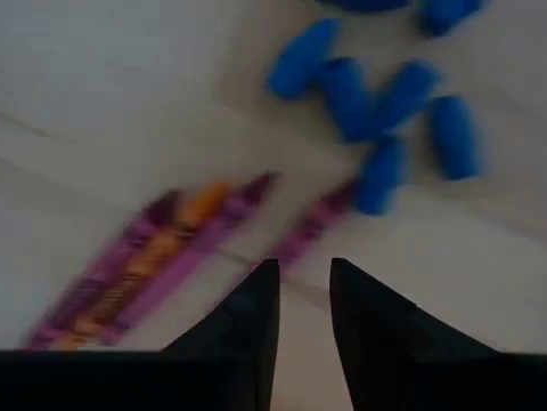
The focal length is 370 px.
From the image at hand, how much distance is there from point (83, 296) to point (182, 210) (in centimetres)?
5.5

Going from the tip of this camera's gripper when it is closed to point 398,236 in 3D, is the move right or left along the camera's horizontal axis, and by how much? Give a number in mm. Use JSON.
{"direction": "right", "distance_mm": 33}

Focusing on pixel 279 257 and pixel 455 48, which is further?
pixel 279 257

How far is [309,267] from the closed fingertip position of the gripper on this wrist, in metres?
0.03

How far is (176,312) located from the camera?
143 millimetres

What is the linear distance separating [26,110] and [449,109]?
0.13 meters

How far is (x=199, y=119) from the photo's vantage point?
0.389ft

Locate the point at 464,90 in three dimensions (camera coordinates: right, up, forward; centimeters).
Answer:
(5.8, 3.4, 11.2)

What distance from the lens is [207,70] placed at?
0.11 metres

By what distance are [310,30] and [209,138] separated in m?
0.04

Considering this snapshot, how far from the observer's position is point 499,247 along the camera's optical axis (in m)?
0.13

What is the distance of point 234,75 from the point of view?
0.373 ft

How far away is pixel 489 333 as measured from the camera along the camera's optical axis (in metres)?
0.14

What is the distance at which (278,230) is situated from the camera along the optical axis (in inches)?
5.11

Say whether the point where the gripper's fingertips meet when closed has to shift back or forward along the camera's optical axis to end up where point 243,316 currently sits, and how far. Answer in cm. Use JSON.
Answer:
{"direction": "back", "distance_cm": 4.1}

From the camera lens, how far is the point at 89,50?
0.372 feet

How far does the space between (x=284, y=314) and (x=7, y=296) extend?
0.11 meters

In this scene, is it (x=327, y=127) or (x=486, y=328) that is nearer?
(x=327, y=127)

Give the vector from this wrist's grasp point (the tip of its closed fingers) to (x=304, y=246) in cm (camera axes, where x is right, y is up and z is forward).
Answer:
(0.1, 0.5, 2.2)

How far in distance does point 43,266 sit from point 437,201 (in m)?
0.14

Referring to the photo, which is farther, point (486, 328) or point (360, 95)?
point (486, 328)

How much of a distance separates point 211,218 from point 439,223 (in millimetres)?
78

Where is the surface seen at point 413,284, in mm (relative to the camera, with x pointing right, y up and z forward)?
(51, -29, 134)

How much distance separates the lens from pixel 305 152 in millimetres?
120

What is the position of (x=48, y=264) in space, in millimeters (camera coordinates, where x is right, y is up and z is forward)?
(-85, -22, 139)
